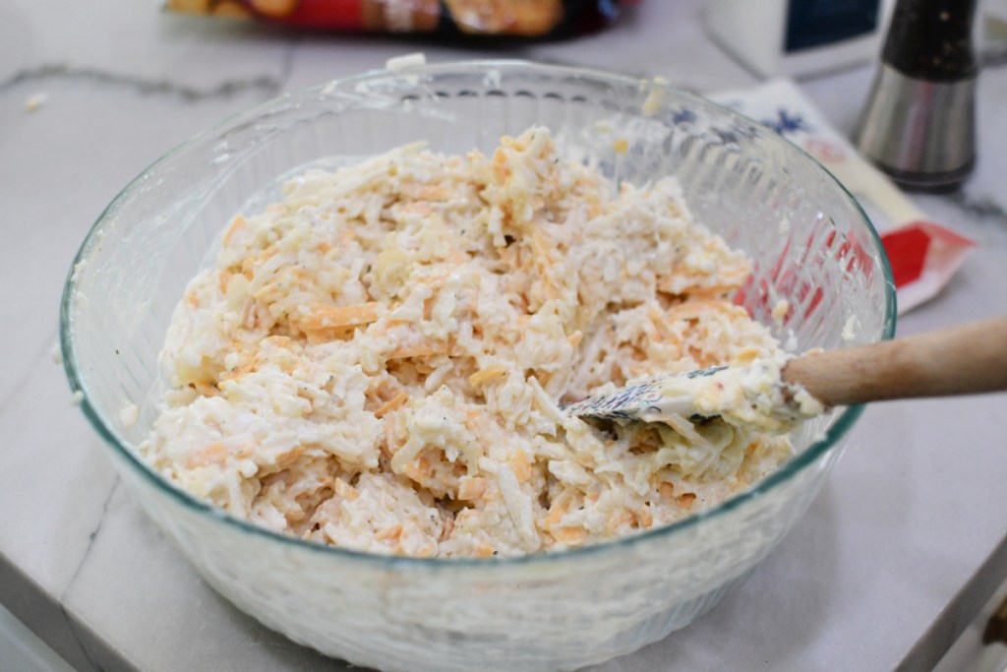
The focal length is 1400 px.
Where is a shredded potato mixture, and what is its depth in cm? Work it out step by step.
Pixel: (453, 354)
Edge pixels: (166, 375), (770, 339)
Size in the image = √((770 − 166)² + (375 − 339)²) = 605 px
Real size ≈ 19.6 cm
Depth = focal length × real size ÷ size in the image = 1400 × 19.6 ÷ 605 = 45.4 cm
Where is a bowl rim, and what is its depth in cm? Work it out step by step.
Pixel: (410, 560)
Edge pixels: (59, 342), (887, 336)
Size in the image = √((887 − 59)² + (342 − 336)²) = 828 px
Real size ≈ 22.7 cm
Depth = focal length × real size ÷ size in the image = 1400 × 22.7 ÷ 828 = 38.4 cm
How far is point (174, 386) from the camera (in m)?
0.458
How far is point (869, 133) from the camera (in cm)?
63.8
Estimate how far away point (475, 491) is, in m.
0.425
